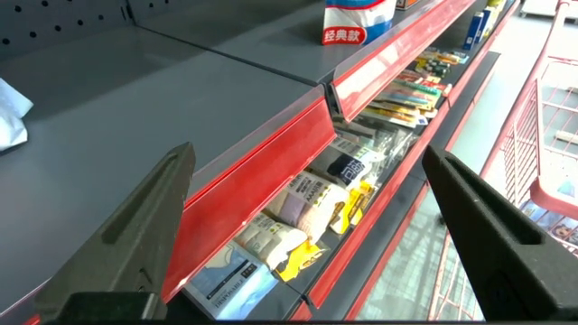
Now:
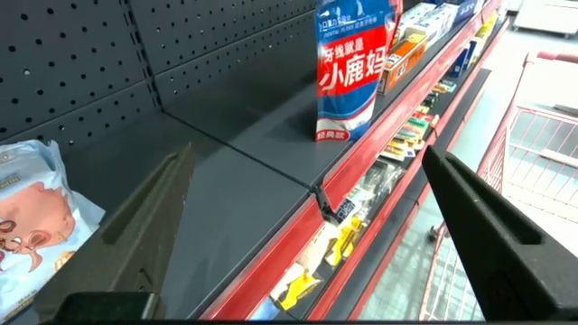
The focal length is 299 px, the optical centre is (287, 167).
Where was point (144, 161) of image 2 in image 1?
[102, 65]
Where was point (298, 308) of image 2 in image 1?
[300, 280]
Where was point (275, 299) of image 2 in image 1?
[273, 268]
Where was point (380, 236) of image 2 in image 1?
[386, 217]
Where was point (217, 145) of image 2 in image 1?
[198, 51]
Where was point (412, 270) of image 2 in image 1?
[422, 253]
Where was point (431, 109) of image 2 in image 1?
[442, 79]
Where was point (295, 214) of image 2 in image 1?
[298, 106]
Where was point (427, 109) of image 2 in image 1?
[438, 80]
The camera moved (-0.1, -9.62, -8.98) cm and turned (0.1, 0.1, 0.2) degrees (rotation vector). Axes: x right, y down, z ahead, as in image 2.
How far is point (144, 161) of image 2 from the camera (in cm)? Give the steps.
In image 1: (102, 65)
Lens distortion: small
With the camera's turn undone = (102, 65) rotated by (-0.1, -0.1, -0.2) degrees = (101, 66)
Disparity in y = 66 - 161 = -95 px
Pixels from centre = 66 - 167 = -101 px
Depth = (focal length * move down - pixels from centre * move ahead) / disparity = (299 * (-9.62) - (-101) * (-8.98)) / (-95) = (-2876.38 - 906.98) / (-95) = -3783.36 / (-95) = 39.8 cm
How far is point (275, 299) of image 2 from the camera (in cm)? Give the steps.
In image 1: (273, 268)
Lens distortion: small
With the camera's turn undone = (273, 268) rotated by (-0.1, -0.1, -0.2) degrees = (273, 269)
Disparity in y = 269 - 299 = -30 px
Pixels from centre = 269 - 167 = 102 px
Depth = (focal length * move down - pixels from centre * move ahead) / disparity = (299 * (-9.62) - 102 * (-8.98)) / (-30) = (-2876.38 - (-915.96)) / (-30) = -1960.42 / (-30) = 65.3 cm
